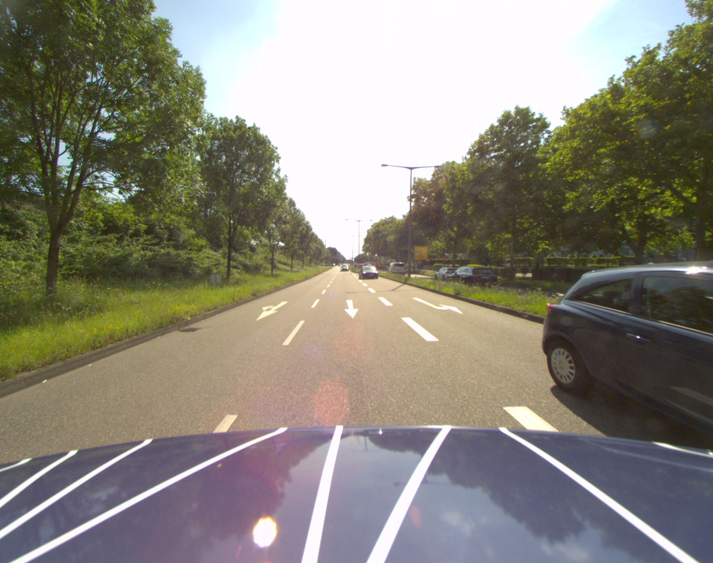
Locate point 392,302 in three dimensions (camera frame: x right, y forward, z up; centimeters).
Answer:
(153, 1416, -89)

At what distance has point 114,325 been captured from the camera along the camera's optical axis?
6831 mm

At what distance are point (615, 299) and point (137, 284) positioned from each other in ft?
56.2

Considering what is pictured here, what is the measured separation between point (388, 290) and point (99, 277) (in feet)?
50.0

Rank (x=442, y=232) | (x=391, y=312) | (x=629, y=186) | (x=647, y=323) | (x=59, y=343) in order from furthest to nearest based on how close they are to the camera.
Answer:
(x=442, y=232) → (x=629, y=186) → (x=391, y=312) → (x=59, y=343) → (x=647, y=323)

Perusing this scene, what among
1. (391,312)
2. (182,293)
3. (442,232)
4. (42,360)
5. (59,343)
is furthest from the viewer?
(442,232)

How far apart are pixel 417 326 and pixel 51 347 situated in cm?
762

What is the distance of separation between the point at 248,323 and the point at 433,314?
19.4 ft

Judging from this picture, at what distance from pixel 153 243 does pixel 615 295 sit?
24697 mm

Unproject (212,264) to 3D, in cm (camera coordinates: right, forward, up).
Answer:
(-1188, 2544, 142)

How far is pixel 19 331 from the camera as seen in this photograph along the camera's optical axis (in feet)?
22.0

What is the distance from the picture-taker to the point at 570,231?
32.5 m

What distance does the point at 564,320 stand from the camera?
386 cm

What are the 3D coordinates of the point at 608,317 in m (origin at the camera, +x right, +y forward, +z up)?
(2.65, 3.56, -0.37)

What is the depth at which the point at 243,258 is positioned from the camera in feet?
124

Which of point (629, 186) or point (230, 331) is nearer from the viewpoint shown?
point (230, 331)

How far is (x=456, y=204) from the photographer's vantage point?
91.3 feet

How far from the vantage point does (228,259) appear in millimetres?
28297

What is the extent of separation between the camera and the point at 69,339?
18.5 ft

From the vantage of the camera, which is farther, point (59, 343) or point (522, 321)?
point (522, 321)

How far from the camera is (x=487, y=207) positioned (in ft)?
83.6

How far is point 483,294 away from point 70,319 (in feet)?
43.4

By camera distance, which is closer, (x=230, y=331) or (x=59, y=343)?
(x=59, y=343)
